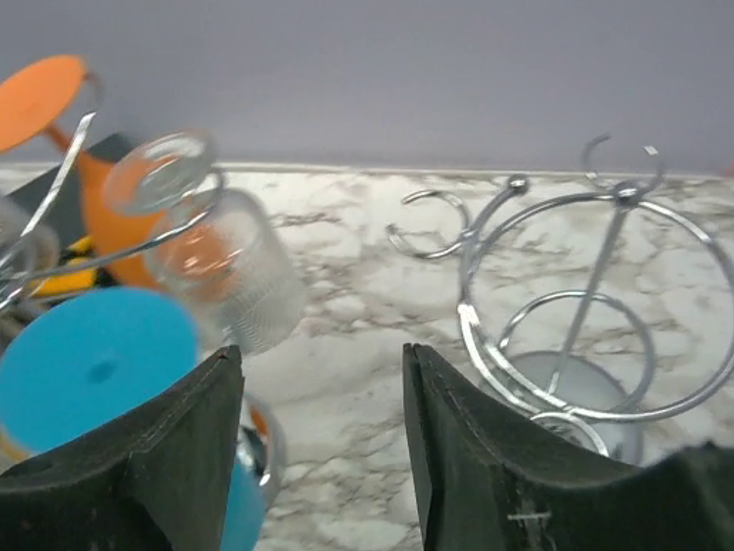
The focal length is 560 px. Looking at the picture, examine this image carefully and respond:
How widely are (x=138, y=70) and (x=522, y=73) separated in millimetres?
432

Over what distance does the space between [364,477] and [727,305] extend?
15.29 inches

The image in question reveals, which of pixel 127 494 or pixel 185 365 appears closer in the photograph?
pixel 127 494

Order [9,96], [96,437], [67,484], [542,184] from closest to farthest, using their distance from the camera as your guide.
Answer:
[67,484]
[96,437]
[9,96]
[542,184]

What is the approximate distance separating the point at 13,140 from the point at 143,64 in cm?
40.9

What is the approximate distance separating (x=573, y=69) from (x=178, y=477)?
22.81 inches

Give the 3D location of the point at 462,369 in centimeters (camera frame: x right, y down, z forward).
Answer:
(9.2, 9.1, 54.4)

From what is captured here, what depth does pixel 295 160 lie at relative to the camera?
0.73 meters

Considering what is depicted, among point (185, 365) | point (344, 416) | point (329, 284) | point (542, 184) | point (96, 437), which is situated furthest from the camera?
point (542, 184)

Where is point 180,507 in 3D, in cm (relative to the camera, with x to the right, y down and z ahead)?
(-3.2, 4.0, 9.3)

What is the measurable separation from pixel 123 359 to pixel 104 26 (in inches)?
20.94

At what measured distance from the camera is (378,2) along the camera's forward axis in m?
0.54

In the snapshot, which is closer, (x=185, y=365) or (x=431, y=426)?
(x=431, y=426)

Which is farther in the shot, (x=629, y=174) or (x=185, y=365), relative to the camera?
(x=629, y=174)

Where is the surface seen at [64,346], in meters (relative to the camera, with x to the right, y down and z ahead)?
(-0.119, 0.028, 0.214)

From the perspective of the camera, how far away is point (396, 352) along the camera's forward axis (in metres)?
0.56

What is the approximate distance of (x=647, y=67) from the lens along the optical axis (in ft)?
1.81

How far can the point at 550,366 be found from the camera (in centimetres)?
51.8

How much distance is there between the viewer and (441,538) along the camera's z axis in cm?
9.6

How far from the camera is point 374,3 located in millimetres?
538

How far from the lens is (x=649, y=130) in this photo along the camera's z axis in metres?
0.61

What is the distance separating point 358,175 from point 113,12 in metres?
0.32

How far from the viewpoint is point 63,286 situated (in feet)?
1.89
